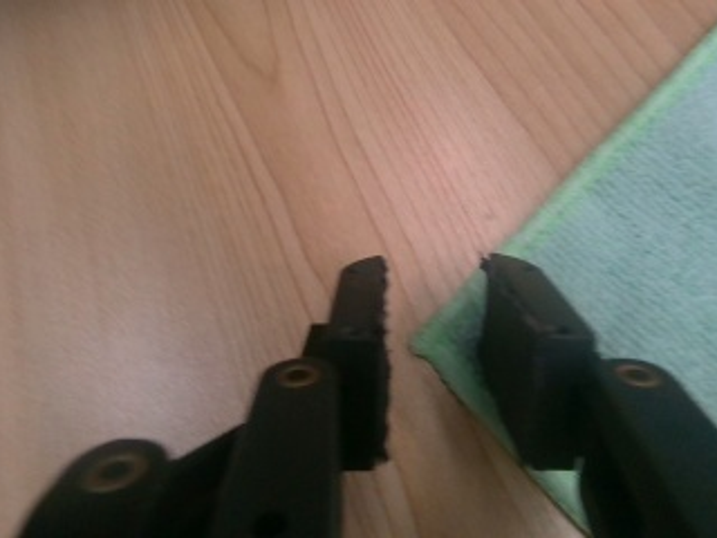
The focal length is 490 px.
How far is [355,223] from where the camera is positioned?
12.5 cm

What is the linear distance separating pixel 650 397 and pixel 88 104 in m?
0.16

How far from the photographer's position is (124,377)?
11.8 centimetres

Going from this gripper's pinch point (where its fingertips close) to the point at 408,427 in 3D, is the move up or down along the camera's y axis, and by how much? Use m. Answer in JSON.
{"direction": "down", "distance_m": 0.028}

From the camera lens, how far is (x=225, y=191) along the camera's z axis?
132 mm

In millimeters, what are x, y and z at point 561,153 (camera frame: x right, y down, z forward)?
(53, -30, 124)

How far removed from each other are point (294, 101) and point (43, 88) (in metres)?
0.08

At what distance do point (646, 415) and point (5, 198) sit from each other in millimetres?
160

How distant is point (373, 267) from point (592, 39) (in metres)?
0.10

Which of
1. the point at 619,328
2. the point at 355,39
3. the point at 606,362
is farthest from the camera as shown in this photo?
the point at 355,39

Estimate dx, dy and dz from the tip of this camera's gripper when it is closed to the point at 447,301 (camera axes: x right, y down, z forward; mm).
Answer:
(4, 1, 3)

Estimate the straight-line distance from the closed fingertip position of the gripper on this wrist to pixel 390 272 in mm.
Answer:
13

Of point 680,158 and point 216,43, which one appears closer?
point 680,158

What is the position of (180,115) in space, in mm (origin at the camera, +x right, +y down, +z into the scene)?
(-51, -44, 143)

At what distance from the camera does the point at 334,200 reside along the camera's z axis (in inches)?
5.02

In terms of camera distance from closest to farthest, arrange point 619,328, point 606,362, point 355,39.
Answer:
point 606,362, point 619,328, point 355,39

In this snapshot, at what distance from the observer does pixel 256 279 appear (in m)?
0.12

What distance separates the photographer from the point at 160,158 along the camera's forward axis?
0.454ft

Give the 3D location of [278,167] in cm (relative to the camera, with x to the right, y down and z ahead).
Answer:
(-2.1, -2.7, 13.3)

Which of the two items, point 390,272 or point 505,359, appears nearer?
point 505,359

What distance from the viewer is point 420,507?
10.1 cm

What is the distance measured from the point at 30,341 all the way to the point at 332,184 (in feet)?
0.27

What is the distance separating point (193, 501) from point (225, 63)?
125mm

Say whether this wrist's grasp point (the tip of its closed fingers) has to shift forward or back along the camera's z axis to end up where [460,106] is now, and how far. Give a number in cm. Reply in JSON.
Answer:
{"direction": "forward", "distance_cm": 2.2}

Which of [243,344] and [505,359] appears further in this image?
[243,344]

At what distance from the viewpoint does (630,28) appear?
13.5cm

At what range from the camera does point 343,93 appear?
139 millimetres
